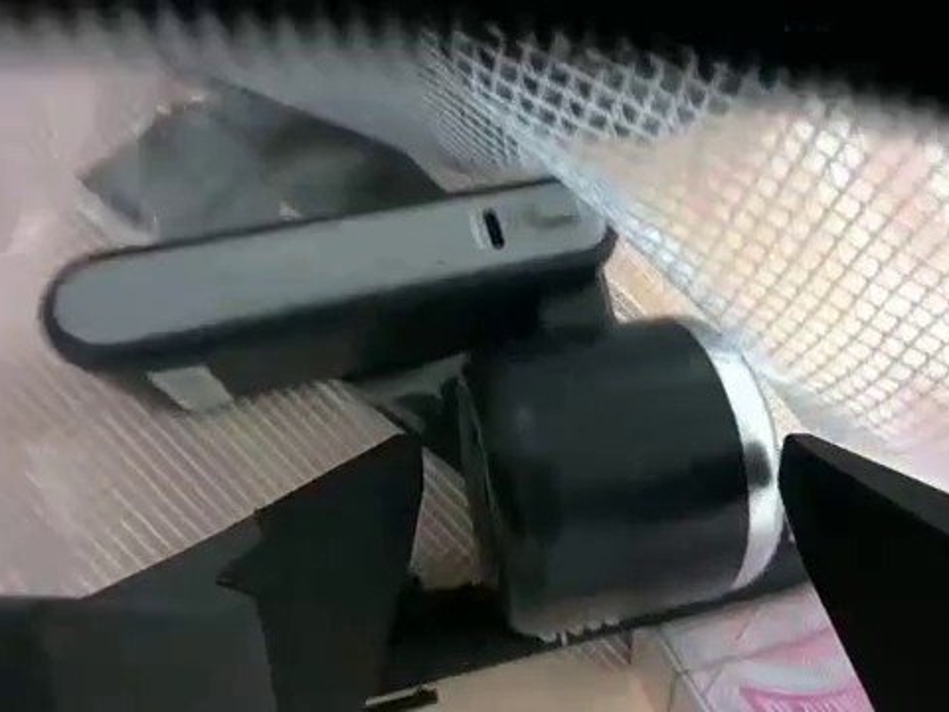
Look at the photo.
Horizontal centring check: should the grey bar move left or right, with the camera held still?

right

Which vertical direction in the frame gets the black round cup over to the grey bar?

up

To place the grey bar at the black round cup, which direction across the image would it travel, left or right?

right

